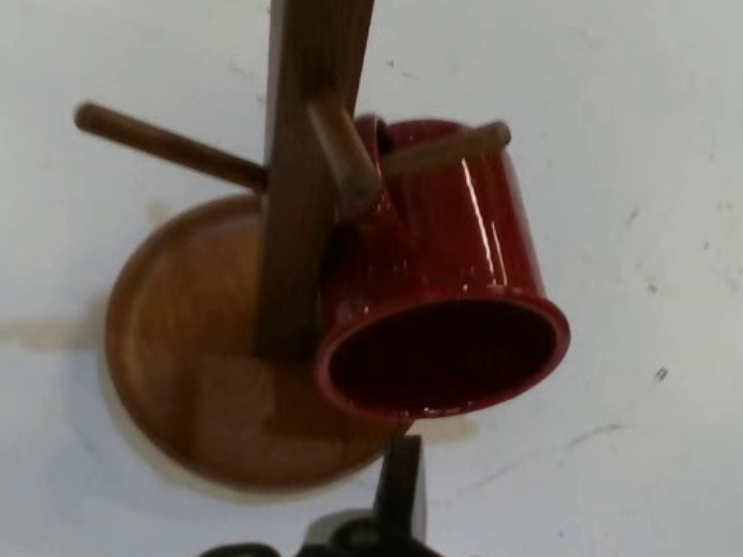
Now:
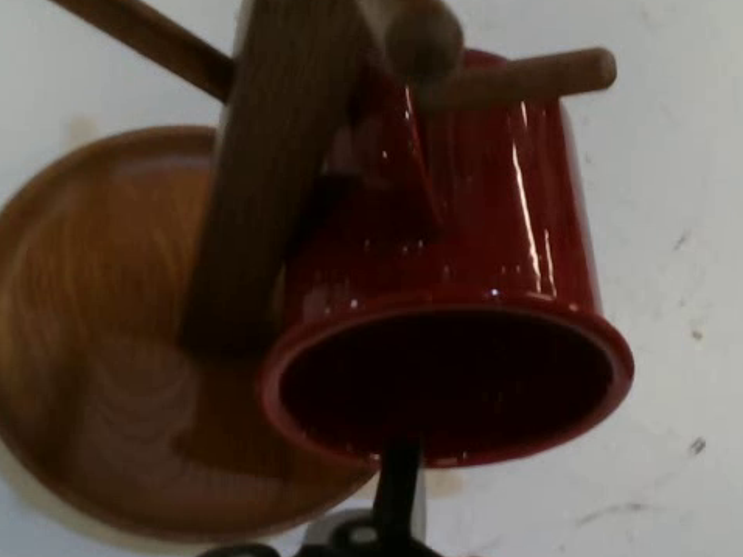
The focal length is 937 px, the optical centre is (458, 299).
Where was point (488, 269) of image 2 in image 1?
[454, 273]
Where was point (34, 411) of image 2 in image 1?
[165, 416]
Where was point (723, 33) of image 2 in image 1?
[653, 36]
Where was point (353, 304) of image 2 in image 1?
[366, 309]
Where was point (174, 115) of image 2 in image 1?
[224, 186]
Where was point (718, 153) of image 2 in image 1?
[657, 138]
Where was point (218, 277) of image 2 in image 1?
[276, 304]
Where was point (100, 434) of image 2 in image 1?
[212, 426]
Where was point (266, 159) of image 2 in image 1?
[295, 225]
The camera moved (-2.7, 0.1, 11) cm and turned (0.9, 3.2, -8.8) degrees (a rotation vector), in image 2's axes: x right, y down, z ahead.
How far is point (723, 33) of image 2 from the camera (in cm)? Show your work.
In image 1: (653, 36)
Lens distortion: small
Corrected for the turn = (653, 36) rotated by (-0.9, -3.2, 8.8) degrees = (635, 83)
Disparity in x = 635 - 723 = -88 px
Pixels from centre = 635 - 458 = 177 px
Depth = (focal length * move right - pixels from centre * move ahead) / disparity = (937 * (-2.7) - 177 * 11) / (-88) = (-2529.9 - 1947) / (-88) = -4476.9 / (-88) = 50.9 cm
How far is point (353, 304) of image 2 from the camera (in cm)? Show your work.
In image 1: (366, 309)
Lens distortion: small
Corrected for the turn = (366, 309) rotated by (-0.9, -3.2, 8.8) degrees = (311, 305)
Disparity in x = 311 - 353 = -42 px
Pixels from centre = 311 - 458 = -147 px
Depth = (focal length * move right - pixels from centre * move ahead) / disparity = (937 * (-2.7) - (-147) * 11) / (-42) = (-2529.9 - (-1617)) / (-42) = -912.9 / (-42) = 21.7 cm
